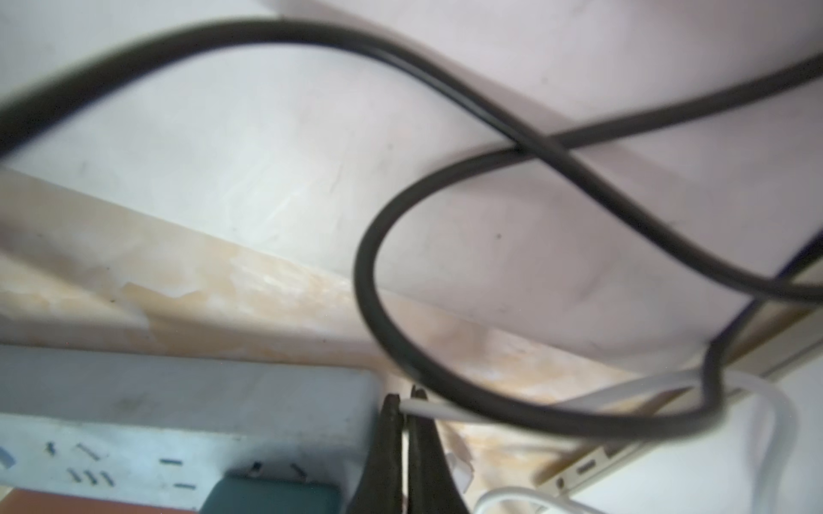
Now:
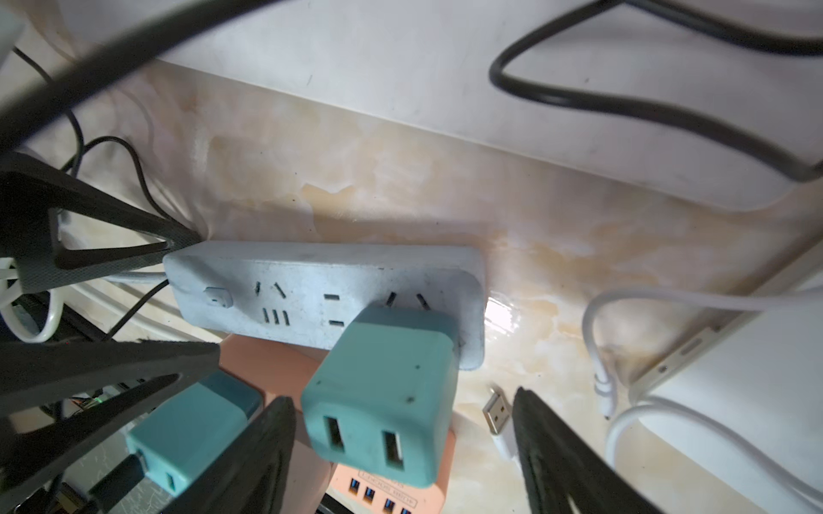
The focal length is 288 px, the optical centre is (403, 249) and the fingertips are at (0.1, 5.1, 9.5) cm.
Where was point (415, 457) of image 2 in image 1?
out of view
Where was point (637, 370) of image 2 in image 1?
[538, 471]
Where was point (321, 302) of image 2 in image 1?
[156, 466]
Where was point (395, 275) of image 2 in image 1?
[258, 446]
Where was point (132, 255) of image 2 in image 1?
out of view
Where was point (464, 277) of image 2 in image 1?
[350, 452]
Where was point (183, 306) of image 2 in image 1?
out of view
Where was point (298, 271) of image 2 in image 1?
[111, 434]
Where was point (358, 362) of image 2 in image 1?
out of view
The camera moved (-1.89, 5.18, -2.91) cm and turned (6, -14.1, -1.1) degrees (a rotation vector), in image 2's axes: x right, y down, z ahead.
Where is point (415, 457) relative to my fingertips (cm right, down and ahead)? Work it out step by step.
Same point in image 1: out of view, so can't triangulate
Estimated depth ≈ 7.7 cm
Right of the camera ≈ 0.3 cm
Down from the camera ≈ 5.2 cm
From the fingertips = (right, down, depth) - fingertips = (0.3, 5.2, 7.7) - (0.1, 5.1, 9.5) = (0.2, 0.1, -1.8) cm
Between the fingers? yes
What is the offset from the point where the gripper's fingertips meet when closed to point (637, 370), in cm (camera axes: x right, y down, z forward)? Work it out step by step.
Same point in image 1: (538, 471)
Lens distortion: small
Corrected for the turn = (538, 471) rotated by (-6, 14.1, 1.1) degrees = (654, 575)
Parallax in y = 575 - 370 = 205 px
Pixels from centre = 575 - 249 = 326 px
Depth = (focal length * move down - pixels from centre * move ahead) / parallax = (288 * 5.18 - 326 * (-2.91)) / 205 = (1491.84 - (-948.66)) / 205 = 2440.5 / 205 = 11.9 cm
Right of the camera ≈ 9.7 cm
Down from the camera ≈ 4.7 cm
From the fingertips = (right, down, depth) - fingertips = (9.7, 4.7, 11.9) - (0.1, 5.1, 9.5) = (9.6, -0.4, 2.4) cm
Between the fingers? no
